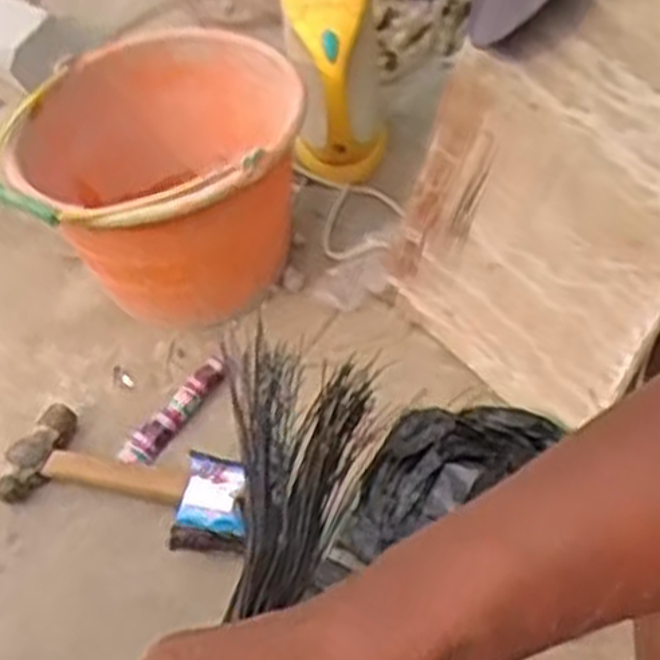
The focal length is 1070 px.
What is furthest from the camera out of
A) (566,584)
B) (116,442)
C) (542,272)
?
(116,442)

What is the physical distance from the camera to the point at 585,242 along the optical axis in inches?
38.54

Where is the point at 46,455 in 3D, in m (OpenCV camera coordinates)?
(-0.283, 0.126, 1.087)

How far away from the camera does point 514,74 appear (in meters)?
1.010

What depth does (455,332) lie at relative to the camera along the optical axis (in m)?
1.133

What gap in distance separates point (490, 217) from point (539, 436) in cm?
22.6

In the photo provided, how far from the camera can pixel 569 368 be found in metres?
1.001

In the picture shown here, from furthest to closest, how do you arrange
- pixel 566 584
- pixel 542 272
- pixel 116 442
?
pixel 116 442
pixel 542 272
pixel 566 584

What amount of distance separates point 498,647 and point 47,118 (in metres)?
1.005

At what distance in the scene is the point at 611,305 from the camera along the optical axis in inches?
37.67

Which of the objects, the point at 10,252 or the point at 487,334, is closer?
the point at 487,334

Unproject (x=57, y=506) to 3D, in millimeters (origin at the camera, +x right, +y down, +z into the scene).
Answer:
(-268, 174, 1067)

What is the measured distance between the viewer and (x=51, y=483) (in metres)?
1.084

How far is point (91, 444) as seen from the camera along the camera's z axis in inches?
45.78

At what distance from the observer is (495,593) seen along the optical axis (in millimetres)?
291

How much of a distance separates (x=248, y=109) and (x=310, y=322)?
0.267m

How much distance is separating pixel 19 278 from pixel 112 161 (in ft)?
0.640

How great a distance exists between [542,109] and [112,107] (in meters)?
0.581

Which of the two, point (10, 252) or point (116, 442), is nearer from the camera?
point (116, 442)

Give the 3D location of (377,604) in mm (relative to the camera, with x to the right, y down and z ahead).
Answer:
(13, 76, 295)

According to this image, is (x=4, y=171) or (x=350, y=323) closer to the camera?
(x=4, y=171)

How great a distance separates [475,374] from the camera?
43.69 inches

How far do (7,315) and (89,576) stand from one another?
402 millimetres
